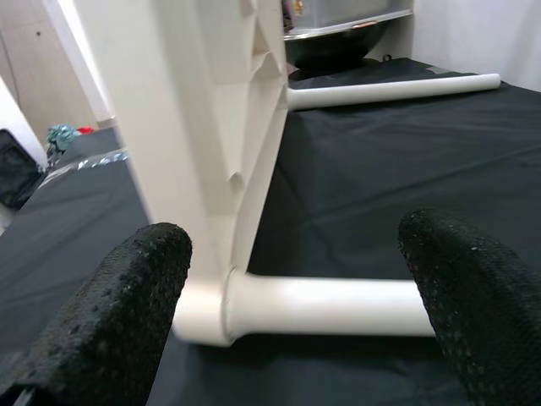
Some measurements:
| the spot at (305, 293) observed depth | 21.9cm |
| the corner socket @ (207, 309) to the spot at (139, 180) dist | 9.2cm |
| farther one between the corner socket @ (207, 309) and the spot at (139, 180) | the corner socket @ (207, 309) |
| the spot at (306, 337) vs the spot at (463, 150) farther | the spot at (463, 150) |
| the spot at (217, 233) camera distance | 21.4cm |
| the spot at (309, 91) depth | 62.1cm |
